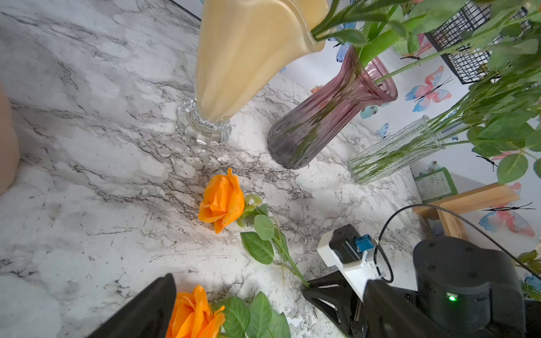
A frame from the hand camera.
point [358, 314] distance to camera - 23.5 cm
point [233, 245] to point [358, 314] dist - 17.4 cm
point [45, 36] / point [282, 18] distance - 31.7 cm
